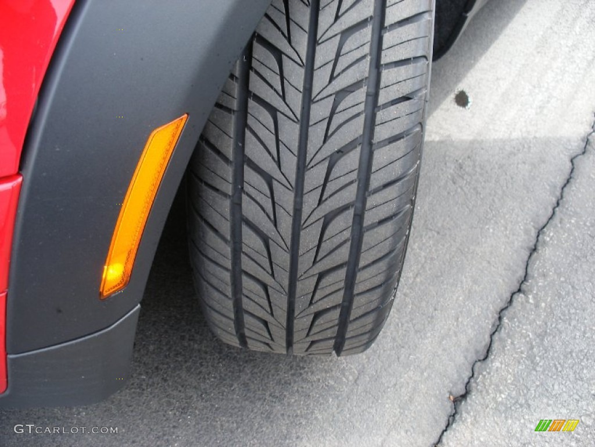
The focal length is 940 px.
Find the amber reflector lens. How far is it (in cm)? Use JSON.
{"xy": [139, 205], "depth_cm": 74.7}
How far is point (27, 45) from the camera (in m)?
0.674
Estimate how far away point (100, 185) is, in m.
0.721
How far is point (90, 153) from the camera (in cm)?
70.9
